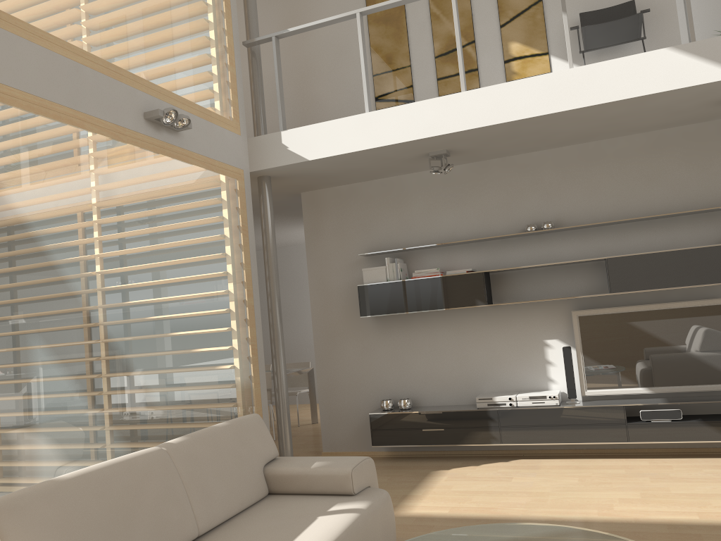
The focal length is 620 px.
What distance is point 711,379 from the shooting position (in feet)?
16.4

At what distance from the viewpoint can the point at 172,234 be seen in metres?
4.36

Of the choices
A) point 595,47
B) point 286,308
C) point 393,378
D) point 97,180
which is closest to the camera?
point 97,180

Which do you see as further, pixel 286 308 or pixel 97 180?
pixel 286 308

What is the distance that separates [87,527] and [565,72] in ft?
13.5

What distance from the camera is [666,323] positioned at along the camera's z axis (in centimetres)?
514

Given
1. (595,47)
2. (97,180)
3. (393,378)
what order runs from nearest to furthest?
(97,180), (595,47), (393,378)

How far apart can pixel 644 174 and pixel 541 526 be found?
364cm

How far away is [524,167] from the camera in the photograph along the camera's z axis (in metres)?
5.69

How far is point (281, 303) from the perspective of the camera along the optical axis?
1080cm

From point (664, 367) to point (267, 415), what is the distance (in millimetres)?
3311

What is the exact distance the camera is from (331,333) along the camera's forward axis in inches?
248

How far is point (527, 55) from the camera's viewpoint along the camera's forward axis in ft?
18.7

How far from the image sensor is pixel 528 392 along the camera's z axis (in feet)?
18.2

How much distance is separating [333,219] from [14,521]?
457 centimetres

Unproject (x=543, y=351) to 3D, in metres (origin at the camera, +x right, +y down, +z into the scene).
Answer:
(1.63, 0.72, 5.56)

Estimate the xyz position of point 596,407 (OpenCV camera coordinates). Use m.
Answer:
(1.93, 1.12, 5.11)

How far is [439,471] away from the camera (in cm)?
527

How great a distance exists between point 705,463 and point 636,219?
1.97 metres

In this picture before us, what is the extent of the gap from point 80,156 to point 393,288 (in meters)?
3.00

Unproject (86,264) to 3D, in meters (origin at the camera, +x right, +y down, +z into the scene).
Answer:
(-1.58, -0.03, 3.60)

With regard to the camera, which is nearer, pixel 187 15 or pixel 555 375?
pixel 187 15

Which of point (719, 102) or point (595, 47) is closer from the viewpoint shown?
point (719, 102)
